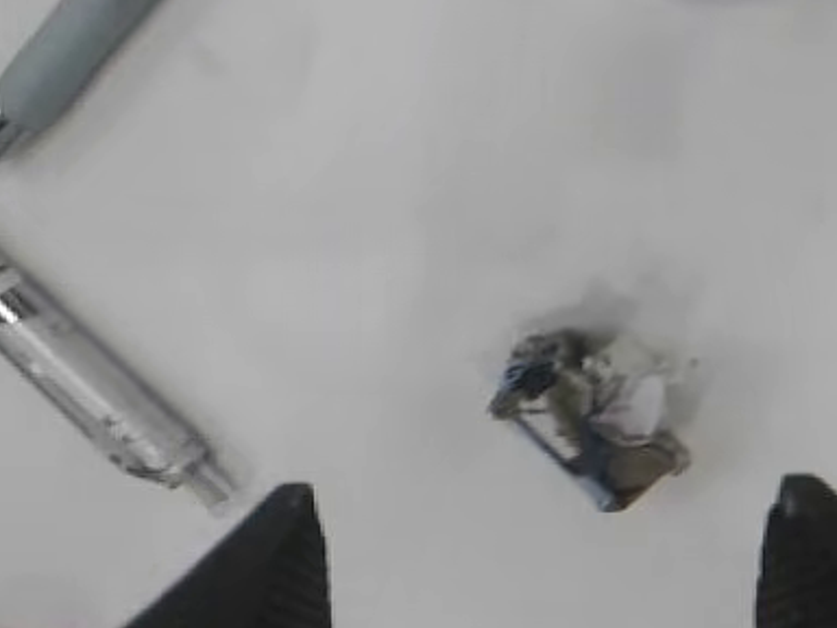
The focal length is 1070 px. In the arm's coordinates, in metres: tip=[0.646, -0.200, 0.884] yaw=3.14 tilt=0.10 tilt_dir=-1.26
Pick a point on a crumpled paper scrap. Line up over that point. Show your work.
Crumpled paper scrap: pixel (593, 408)
Going straight down, the gripper lands at: (544, 260)
Gap right in the picture ≈ 0.009 m
Gap up in the picture ≈ -0.022 m
Picture right, in the arm's axes = (cos(yaw), sin(yaw)) = (cos(3.14), sin(3.14)) = (-1.000, 0.002)
Picture up, in the arm's axes = (-sin(yaw), cos(yaw)) = (-0.002, -1.000)
Move = gap right · picture right + gap up · picture up = 0.009 · (-1.000, 0.002) + (-0.022) · (-0.002, -1.000) = (-0.009, 0.022) m
New position = tip + move = (0.646, -0.200) + (-0.009, 0.022) = (0.637, -0.178) m
Distance to move = √((-0.009)² + 0.022²) = 0.024 m
Lined up already (within 0.02 m)? 0.024 ≥ 0.02, so no
